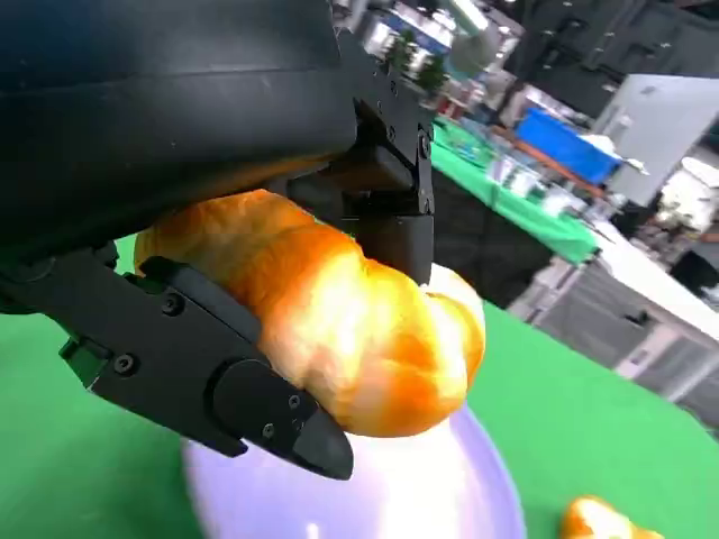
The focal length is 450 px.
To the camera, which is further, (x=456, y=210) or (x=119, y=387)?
(x=456, y=210)

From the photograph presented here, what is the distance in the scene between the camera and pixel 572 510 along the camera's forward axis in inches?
11.06

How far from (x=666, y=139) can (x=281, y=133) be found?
145.9 centimetres

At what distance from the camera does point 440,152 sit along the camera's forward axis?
943mm

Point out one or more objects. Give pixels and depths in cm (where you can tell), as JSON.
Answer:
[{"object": "plate", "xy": [371, 499], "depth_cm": 23.6}, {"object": "roll", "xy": [338, 326]}]

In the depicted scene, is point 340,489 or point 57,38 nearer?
point 57,38

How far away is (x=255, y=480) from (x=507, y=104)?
2.613 m

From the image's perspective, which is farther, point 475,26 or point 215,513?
point 475,26

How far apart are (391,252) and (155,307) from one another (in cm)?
7.7

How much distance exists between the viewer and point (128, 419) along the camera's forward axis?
0.208 meters

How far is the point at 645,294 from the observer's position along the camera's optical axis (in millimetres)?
1062

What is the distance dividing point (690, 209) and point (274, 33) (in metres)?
4.785

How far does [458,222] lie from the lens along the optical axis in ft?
3.253

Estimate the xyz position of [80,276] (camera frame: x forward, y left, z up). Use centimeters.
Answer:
(6.9, 4.5, -0.1)

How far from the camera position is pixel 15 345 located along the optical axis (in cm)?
21.0

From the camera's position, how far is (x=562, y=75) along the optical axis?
2.272 meters

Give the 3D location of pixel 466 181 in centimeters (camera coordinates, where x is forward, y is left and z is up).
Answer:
(95.8, -21.9, 19.6)

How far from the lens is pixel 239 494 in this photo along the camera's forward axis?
0.201 m
